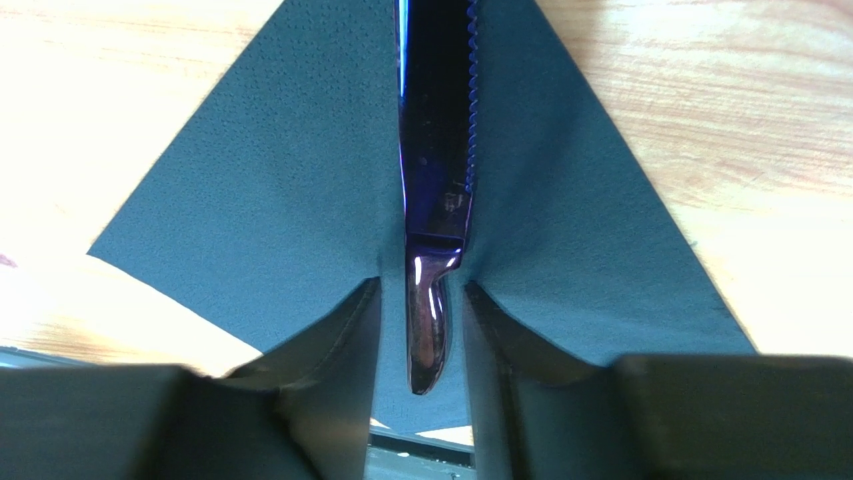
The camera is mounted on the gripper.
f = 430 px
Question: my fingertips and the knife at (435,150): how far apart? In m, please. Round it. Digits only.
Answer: 0.06

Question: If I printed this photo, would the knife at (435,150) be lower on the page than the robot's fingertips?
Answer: no

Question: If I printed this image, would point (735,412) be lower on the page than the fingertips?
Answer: yes

